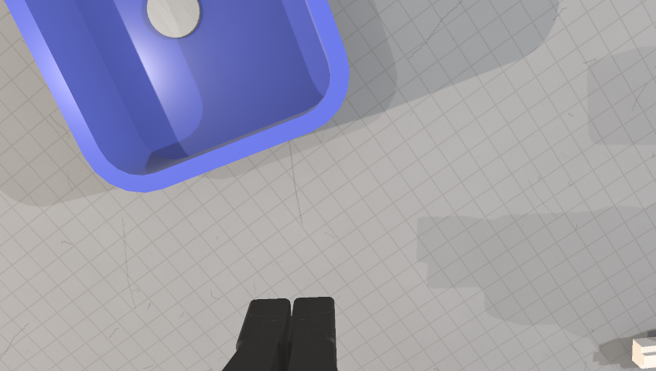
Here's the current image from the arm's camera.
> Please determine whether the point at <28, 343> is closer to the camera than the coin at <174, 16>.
no
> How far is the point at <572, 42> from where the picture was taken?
0.187 m
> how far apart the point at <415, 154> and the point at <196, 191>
0.100 m
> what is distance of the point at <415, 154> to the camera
0.198 m
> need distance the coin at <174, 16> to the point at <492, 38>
0.132 m
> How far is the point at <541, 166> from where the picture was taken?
0.199 m
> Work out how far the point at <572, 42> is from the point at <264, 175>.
0.144 m
